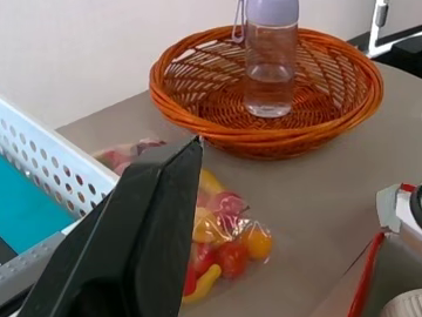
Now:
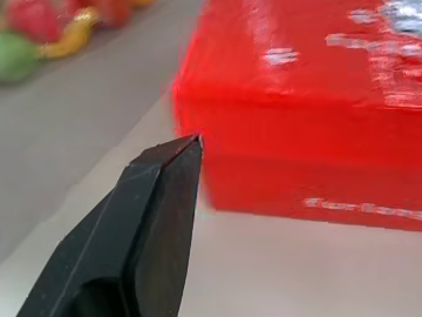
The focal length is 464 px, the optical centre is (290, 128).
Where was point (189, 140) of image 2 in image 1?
on the gripper
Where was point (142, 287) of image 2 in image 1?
on the gripper
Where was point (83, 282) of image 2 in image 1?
on the gripper
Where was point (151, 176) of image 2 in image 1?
on the gripper
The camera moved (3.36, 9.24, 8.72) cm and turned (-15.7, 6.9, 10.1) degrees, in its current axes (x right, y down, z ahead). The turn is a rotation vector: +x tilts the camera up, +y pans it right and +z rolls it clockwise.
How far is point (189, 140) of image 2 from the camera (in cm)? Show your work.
Same point in image 1: it moves with the camera, so can't triangulate
Depth ≈ 9.8 cm
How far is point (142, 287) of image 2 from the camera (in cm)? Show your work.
Same point in image 1: it moves with the camera, so can't triangulate
Depth ≈ 6.3 cm
